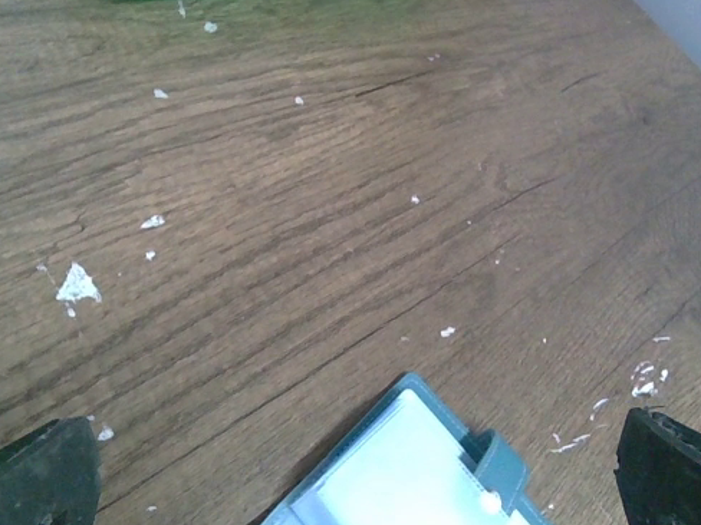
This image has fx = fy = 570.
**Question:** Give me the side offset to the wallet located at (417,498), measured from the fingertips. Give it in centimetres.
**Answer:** Right by 2.3 centimetres.

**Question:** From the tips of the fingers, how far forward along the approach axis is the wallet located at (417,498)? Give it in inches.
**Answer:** ~3.2 inches.

